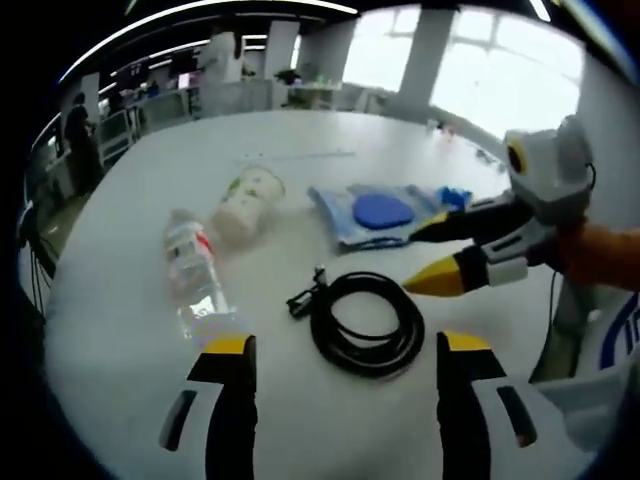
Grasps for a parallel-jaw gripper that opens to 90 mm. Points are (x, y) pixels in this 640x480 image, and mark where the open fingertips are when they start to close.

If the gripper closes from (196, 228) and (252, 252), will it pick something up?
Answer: No

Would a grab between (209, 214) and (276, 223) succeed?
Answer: Yes

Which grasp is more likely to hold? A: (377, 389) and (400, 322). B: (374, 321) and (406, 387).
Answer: B

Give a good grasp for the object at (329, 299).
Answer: [[310, 370], [357, 318]]

